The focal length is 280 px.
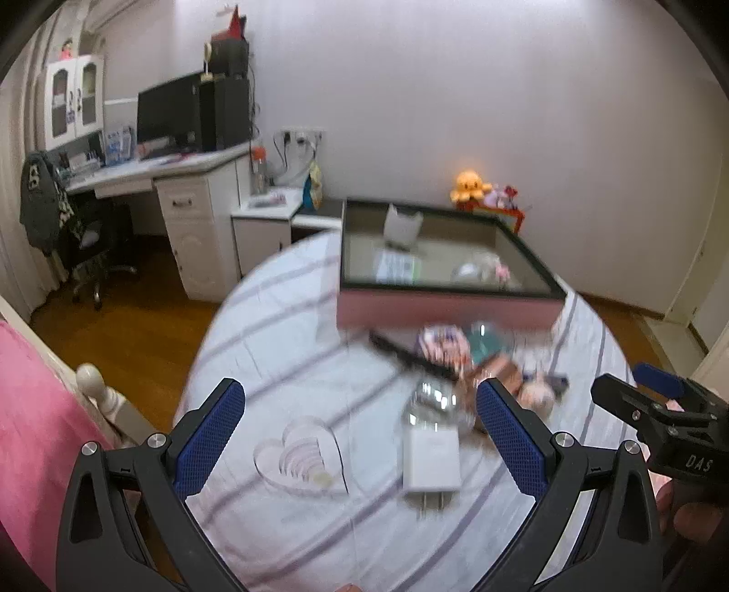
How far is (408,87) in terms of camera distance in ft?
3.494

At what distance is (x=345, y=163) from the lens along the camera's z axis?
1.349 metres

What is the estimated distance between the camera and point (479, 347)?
0.918ft

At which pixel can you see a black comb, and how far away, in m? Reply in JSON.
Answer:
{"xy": [410, 355], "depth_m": 0.247}

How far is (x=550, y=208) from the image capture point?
1325mm

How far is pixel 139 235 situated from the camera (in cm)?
172.9

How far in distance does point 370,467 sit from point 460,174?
147.8 centimetres

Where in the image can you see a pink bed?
[41,437]

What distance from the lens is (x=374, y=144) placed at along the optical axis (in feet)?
4.172

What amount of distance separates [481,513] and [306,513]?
0.124 metres

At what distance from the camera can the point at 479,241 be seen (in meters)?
0.471

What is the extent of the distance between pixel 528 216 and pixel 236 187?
159.0 centimetres

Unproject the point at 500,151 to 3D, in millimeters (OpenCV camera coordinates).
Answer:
(748, -779, 1194)

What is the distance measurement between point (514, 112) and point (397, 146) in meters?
0.672

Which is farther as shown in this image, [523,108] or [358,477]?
[523,108]

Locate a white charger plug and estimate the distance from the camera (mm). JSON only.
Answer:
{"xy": [431, 462], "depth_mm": 165}

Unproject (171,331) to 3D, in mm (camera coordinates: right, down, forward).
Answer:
(-899, 154, 1142)

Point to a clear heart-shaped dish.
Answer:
(301, 456)

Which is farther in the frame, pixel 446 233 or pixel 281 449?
pixel 446 233

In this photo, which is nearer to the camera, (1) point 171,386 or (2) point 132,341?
(1) point 171,386

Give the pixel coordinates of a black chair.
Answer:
(91,255)

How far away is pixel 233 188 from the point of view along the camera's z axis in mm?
1152

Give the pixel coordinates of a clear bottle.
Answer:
(433, 399)
